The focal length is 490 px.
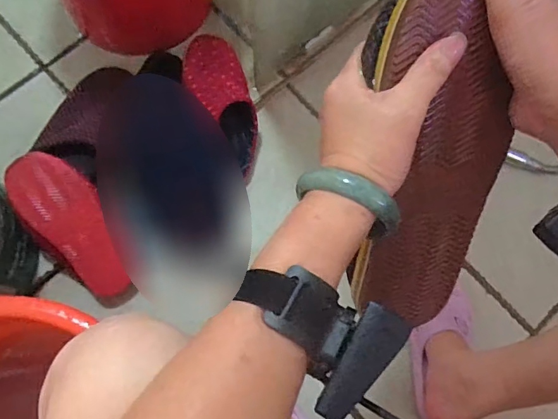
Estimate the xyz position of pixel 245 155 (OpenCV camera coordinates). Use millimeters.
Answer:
(-56, -91, 813)

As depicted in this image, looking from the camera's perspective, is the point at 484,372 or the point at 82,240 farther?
the point at 82,240

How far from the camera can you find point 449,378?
0.651 metres

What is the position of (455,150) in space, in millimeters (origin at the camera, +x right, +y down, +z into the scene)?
(122, -41, 335)

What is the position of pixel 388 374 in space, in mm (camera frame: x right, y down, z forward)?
(170, 255, 751)

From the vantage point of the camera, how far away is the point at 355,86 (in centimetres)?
30.5

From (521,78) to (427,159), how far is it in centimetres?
7.5

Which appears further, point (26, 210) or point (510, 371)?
point (26, 210)

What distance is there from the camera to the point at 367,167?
282mm

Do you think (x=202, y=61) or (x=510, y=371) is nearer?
(x=510, y=371)

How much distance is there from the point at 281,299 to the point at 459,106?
17.5 centimetres

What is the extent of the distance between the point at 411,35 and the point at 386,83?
3.1 cm

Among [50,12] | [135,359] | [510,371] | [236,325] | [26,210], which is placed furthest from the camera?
[50,12]

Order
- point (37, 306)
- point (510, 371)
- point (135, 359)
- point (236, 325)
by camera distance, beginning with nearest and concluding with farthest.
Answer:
point (236, 325)
point (135, 359)
point (37, 306)
point (510, 371)

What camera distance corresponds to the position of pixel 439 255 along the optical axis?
14.83 inches

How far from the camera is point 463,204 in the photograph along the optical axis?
1.183 ft

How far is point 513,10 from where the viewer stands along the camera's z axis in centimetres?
28.0

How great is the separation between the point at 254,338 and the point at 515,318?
27.18 inches

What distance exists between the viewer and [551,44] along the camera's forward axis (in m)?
0.271

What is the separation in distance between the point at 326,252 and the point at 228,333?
0.070 metres

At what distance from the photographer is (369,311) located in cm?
27.9

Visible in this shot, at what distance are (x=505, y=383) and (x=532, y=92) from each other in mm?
418

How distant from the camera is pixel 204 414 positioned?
0.222 metres
